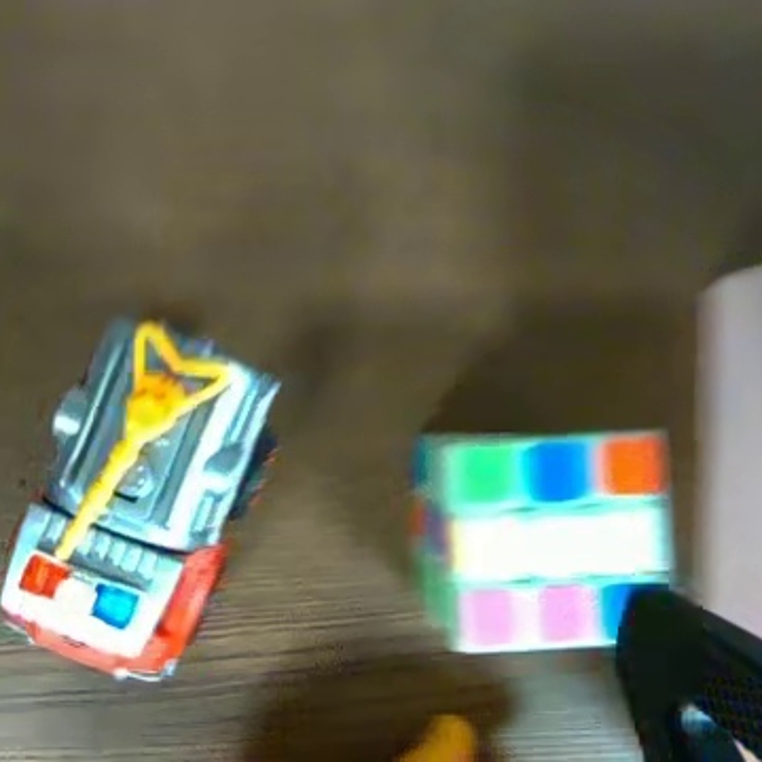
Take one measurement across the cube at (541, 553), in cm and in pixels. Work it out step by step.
Actual size ≈ 5.7 cm
Edge pixels: (540, 437), (543, 649)
Apparent size = √((543 - 540)² + (649 - 437)²) = 212 px
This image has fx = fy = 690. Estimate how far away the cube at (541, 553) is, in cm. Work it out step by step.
Distance from the camera = focal length · actual size / apparent size = 690 · 5.7 / 212 = 18.6 cm
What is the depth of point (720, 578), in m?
0.224
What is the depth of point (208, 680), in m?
0.235
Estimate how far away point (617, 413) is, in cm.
24.5
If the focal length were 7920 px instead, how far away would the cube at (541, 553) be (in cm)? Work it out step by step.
Distance from the camera = focal length · actual size / apparent size = 7920 · 5.7 / 212 = 212.9 cm
